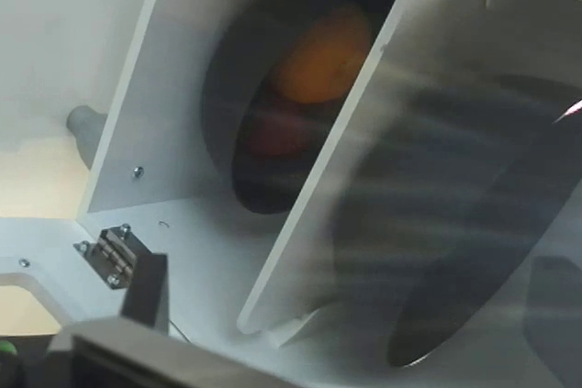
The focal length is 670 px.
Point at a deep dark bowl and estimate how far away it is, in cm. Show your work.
Position in the image: (472, 169)
Endpoints: (371, 302), (546, 80)
Span in pixels = sqrt((546 - 371)^2 + (302 - 80)^2) = 283 px
Real span ≈ 13.7 cm
Distance from the camera = focal length * real span / span in pixels = 670 * 13.7 / 283 = 32.4 cm
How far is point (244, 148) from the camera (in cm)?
45.6
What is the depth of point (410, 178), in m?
0.325
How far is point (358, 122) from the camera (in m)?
0.308
